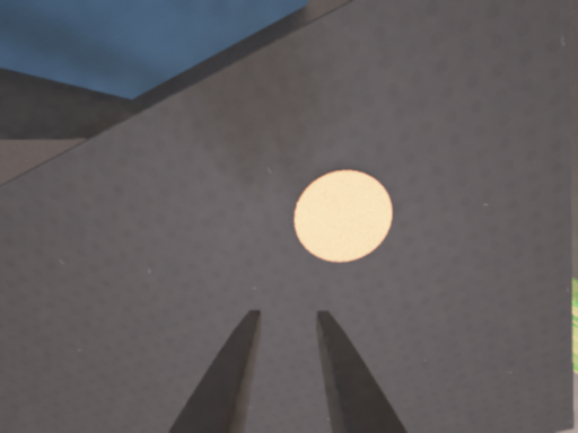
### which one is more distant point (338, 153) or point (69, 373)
Point (69, 373).

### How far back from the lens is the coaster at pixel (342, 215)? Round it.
Roughly 22 cm.

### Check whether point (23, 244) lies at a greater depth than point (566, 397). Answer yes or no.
No.

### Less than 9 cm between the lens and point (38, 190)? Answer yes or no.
No.

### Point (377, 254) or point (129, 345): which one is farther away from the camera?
Point (129, 345).

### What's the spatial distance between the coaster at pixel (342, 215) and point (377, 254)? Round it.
Roughly 6 cm.

